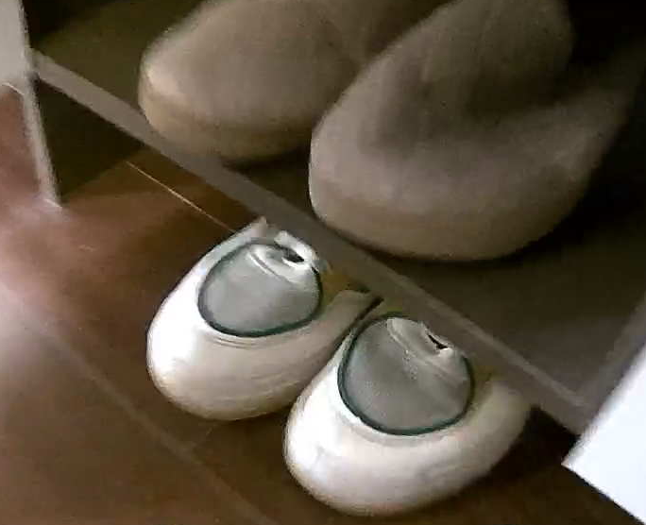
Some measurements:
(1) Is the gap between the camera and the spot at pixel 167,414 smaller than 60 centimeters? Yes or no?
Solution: Yes
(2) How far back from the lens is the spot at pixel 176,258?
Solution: ~43.2 centimeters
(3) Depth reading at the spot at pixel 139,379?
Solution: ~37.2 centimeters
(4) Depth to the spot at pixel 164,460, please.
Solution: ~34.0 centimeters
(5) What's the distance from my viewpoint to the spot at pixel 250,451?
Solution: ~34.8 centimeters
